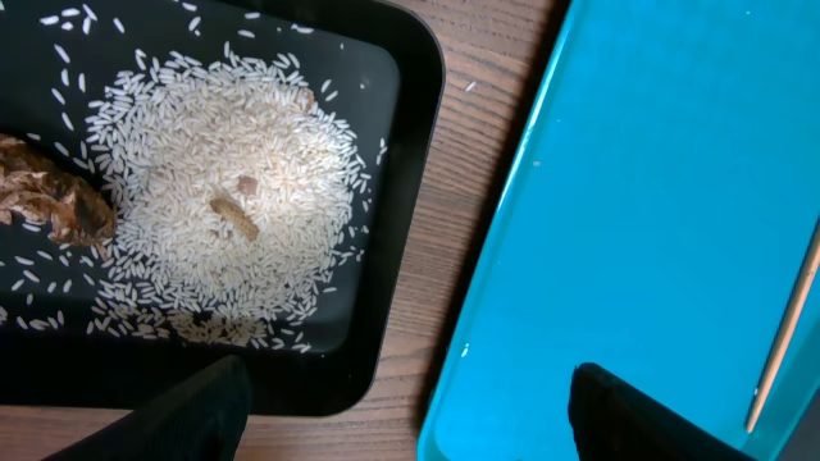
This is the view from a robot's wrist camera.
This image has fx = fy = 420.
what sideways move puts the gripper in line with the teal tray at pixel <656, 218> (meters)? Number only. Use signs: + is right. 0.154
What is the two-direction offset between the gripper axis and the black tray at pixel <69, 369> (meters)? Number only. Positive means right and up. (-0.161, -0.073)
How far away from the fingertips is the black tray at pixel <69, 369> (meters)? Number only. 0.192
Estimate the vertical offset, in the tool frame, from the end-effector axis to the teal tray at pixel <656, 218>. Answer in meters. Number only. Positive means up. -0.034
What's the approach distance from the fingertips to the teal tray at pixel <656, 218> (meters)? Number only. 0.166
